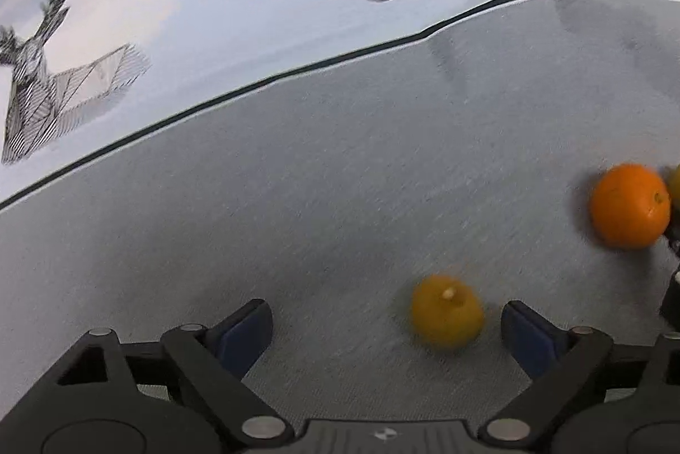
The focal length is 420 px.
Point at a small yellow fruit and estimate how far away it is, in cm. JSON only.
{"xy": [447, 319], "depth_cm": 13.8}
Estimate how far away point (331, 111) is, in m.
0.186
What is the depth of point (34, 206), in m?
0.166
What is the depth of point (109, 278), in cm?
15.4
